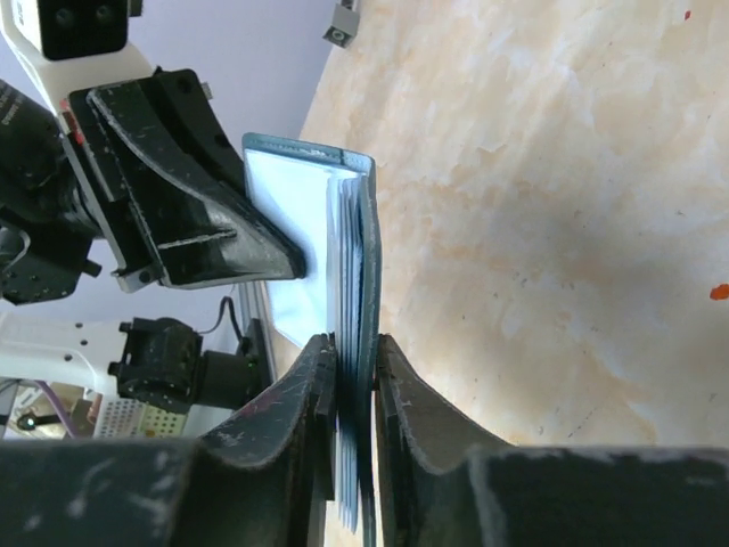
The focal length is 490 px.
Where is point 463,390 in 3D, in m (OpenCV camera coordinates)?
(0.051, 0.060, 0.252)

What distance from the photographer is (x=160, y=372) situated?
49.2 cm

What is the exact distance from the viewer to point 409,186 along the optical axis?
0.36 meters

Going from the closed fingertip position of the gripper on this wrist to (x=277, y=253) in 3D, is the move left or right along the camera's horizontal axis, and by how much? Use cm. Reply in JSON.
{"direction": "left", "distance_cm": 3.5}

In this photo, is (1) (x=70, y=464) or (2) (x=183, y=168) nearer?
(1) (x=70, y=464)

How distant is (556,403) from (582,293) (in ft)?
0.15

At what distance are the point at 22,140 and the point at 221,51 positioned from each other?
0.46 meters

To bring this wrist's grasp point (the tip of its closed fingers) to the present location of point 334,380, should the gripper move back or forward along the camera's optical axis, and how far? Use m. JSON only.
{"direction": "back", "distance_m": 0.040}

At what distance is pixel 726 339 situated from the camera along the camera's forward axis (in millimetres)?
147

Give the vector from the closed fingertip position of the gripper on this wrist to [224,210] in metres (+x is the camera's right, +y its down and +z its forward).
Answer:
(-0.059, -0.049, 0.070)

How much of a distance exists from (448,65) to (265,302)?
40.4cm

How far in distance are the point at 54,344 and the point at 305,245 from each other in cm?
38.3

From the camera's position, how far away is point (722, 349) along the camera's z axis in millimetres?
147

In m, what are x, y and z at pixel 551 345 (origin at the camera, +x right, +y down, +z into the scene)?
(0.079, 0.031, 0.207)

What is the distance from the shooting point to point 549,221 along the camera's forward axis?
0.738ft

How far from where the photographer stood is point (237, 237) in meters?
0.23

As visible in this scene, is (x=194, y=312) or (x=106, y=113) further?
(x=194, y=312)

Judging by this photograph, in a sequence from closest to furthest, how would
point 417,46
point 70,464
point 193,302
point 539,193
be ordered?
point 70,464
point 539,193
point 417,46
point 193,302

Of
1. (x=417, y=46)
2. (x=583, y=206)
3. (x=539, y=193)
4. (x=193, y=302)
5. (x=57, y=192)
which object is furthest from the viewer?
(x=193, y=302)

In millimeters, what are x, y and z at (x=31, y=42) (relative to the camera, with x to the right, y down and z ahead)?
(-153, -106, 226)

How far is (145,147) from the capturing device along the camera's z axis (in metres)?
0.22

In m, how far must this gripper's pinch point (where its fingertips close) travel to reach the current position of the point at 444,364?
0.13

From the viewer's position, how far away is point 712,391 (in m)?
0.15

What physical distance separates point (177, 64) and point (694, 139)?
26.06 inches

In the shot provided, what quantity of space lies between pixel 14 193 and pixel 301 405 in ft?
0.91

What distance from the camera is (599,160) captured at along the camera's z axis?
0.21 m

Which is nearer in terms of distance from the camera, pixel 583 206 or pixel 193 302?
pixel 583 206
